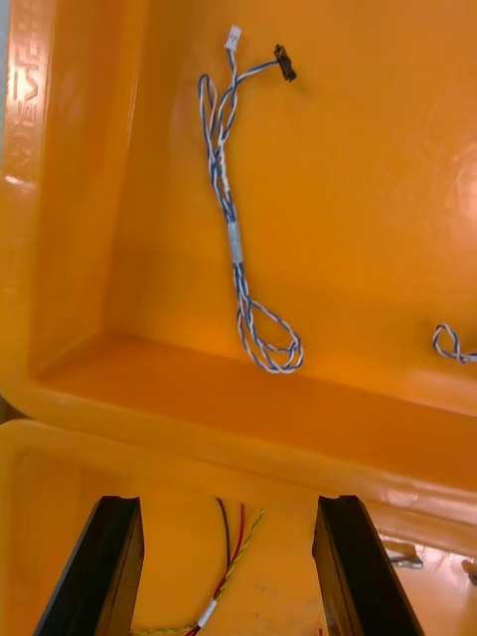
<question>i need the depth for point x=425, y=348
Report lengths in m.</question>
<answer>It's 0.202 metres away.</answer>
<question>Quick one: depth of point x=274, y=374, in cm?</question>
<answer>20.8 centimetres from the camera.</answer>
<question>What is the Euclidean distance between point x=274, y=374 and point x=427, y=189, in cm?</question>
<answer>Roughly 11.6 centimetres in a straight line.</answer>
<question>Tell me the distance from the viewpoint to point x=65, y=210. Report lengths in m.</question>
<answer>Maybe 0.150 metres.</answer>
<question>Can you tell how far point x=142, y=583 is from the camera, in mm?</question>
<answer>260 millimetres from the camera.</answer>
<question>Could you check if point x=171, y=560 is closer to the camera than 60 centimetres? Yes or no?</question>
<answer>yes</answer>
